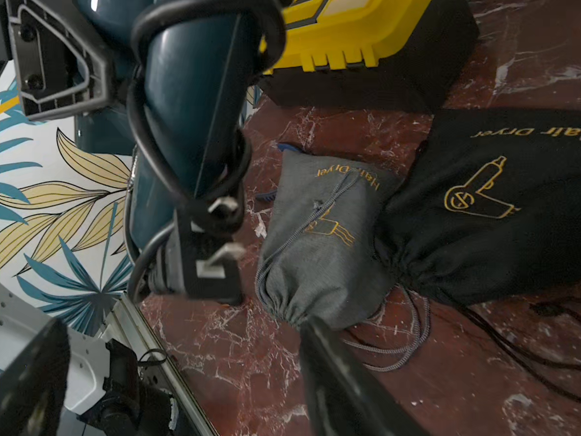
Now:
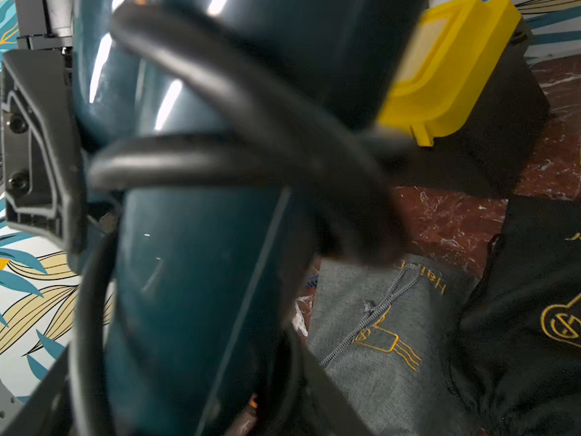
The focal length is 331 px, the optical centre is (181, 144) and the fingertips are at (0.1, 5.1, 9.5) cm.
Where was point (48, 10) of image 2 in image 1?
out of view
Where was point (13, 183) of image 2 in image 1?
[29, 83]
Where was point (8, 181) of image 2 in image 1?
[23, 82]
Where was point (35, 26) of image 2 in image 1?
out of view
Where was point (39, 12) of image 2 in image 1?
out of view
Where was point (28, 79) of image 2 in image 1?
out of view
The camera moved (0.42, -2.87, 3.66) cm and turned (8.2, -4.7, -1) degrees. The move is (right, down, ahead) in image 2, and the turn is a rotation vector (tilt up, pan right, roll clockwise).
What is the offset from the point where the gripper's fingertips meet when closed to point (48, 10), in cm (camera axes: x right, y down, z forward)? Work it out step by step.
Match in image 1: out of view, so can't triangulate
Depth ≈ 20.4 cm
Right of the camera ≈ -8.2 cm
Down from the camera ≈ -7.7 cm
Offset = (right, down, depth) − fingertips = (-8.2, -7.7, 20.4) − (0.1, 5.1, 9.5) = (-8.3, -12.8, 10.9) cm
Would the fingertips close on that exact spot? no
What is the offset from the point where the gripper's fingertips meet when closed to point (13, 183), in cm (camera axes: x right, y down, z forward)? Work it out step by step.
Match in image 1: (29, 83)
Lens distortion: small, but non-square pixels can throw off triangulation
Depth ≈ 12.3 cm
Right of the camera = (x − centre x) × depth / focal length = (13 − 181) × 12.3 / 331 = -6.2 cm
Down from the camera = (y − centre y) × depth / focal length = (183 − 144) × 12.3 / 331 = 1.4 cm
Offset = (right, down, depth) − fingertips = (-6.2, 1.4, 12.3) − (0.1, 5.1, 9.5) = (-6.3, -3.7, 2.8) cm
Would the fingertips close on that exact spot? no
